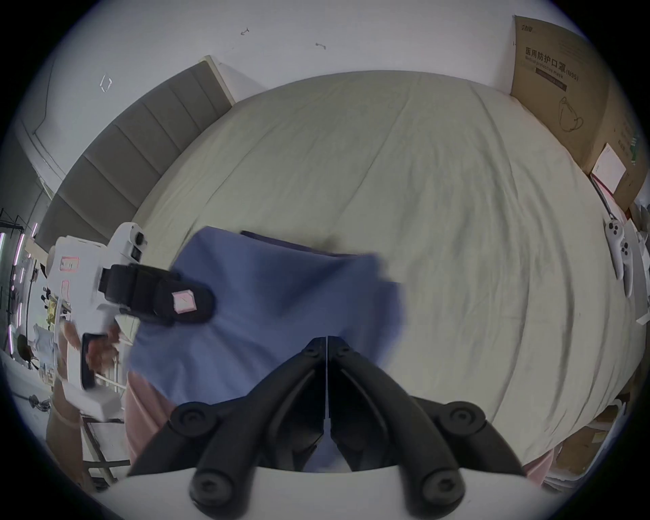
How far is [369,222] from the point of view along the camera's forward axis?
0.201 meters

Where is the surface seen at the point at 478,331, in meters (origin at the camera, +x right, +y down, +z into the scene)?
(0.136, 0.063, 0.127)

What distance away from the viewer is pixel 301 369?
0.070m

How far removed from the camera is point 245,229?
0.242 meters

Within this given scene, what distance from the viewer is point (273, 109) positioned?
476 millimetres

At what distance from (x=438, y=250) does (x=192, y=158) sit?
0.705 meters

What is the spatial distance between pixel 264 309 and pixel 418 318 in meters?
0.140

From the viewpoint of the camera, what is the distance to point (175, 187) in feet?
1.319

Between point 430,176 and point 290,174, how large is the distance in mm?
200

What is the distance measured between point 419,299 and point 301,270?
0.109m

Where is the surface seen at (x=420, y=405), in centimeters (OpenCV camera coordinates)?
(3.3, 5.0, 4.9)

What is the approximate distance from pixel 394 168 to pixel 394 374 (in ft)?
0.787

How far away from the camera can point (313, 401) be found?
0.223 feet

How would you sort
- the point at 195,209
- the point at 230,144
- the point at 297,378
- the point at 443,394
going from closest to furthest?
the point at 297,378 < the point at 443,394 < the point at 195,209 < the point at 230,144

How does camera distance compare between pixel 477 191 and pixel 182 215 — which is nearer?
pixel 477 191

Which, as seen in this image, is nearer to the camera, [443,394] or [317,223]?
[443,394]

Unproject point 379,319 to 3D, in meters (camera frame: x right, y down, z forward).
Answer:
(0.046, 0.050, 0.154)

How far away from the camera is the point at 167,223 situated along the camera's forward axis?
0.322 m

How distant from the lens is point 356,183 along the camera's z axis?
0.231 meters

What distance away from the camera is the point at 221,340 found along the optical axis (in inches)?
6.83

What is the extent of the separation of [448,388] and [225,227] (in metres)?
0.323

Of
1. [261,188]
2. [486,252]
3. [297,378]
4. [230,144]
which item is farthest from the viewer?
[230,144]

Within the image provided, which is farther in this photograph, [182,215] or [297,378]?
[182,215]
